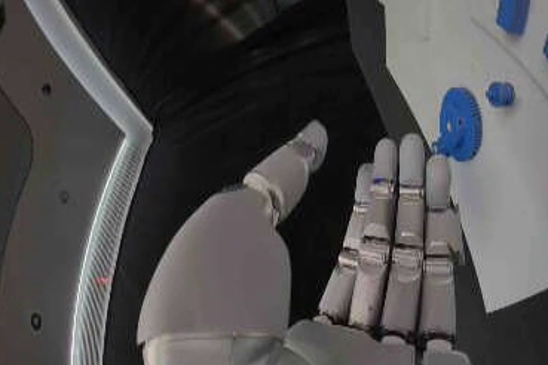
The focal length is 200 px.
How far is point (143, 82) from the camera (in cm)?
112.8
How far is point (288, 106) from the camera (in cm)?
99.7
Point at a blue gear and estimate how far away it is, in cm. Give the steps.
Pixel: (458, 122)
Edge pixels: (457, 161), (464, 88)
Size in pixels = sqrt((464 - 457)**2 + (161 - 88)**2) = 73 px
Actual size ~ 5.9 cm
Distance = focal length * actual size / size in pixels = 200 * 5.9 / 73 = 16.2 cm
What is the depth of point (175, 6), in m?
0.790
